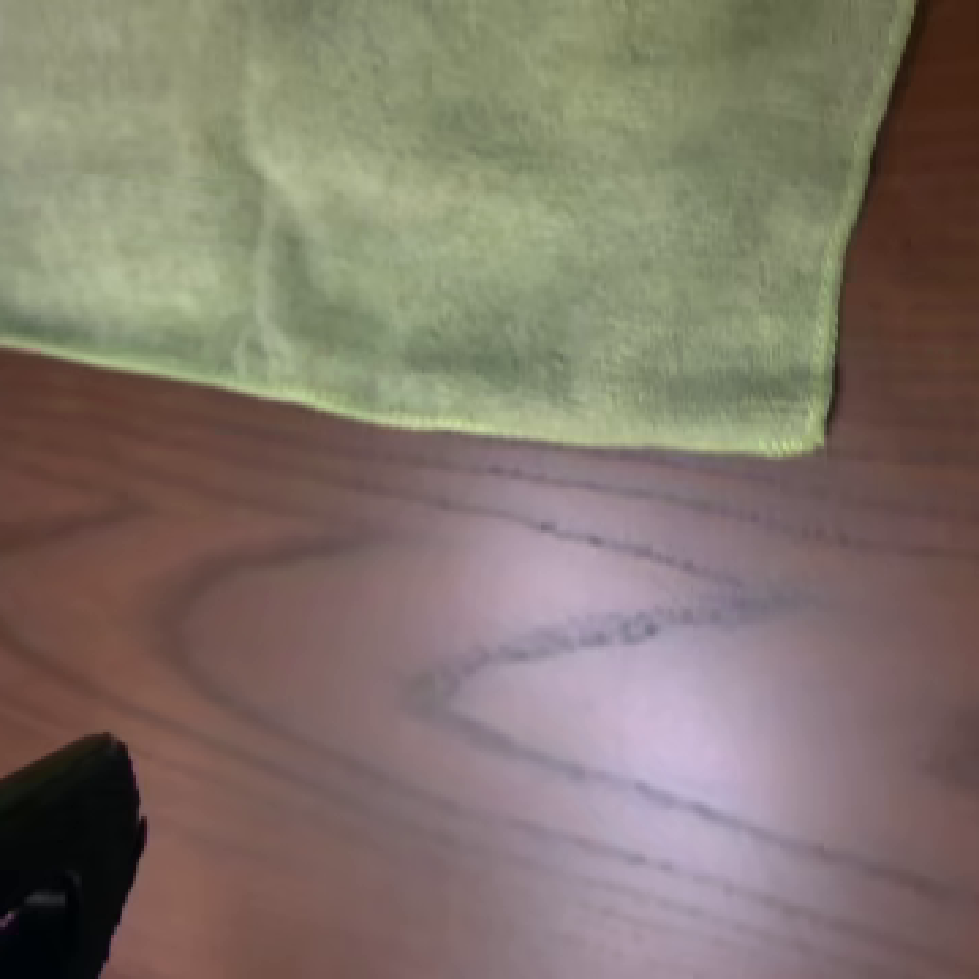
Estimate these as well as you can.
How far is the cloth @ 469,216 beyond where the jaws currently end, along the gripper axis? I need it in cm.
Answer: 14.5 cm along the approach axis.
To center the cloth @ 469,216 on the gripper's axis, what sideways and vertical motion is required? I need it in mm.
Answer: The gripper should go 21 mm to the left and 42 mm up.
